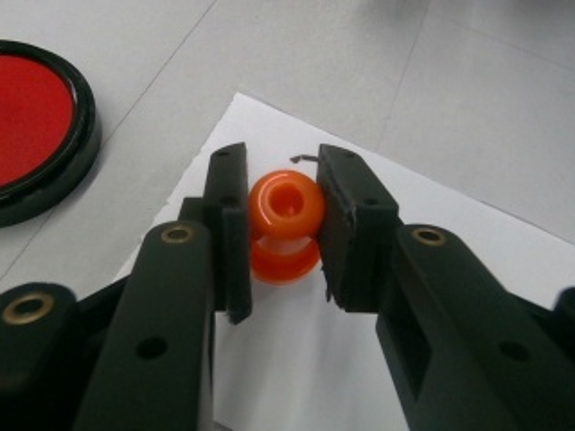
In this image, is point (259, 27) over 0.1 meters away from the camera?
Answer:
yes
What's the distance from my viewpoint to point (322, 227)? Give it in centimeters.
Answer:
10.1 centimeters
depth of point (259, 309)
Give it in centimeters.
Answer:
12.0 centimeters
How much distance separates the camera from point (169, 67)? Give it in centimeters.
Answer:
15.4 centimeters
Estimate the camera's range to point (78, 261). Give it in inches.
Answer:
4.5 inches
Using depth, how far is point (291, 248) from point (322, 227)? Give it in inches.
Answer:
0.4 inches
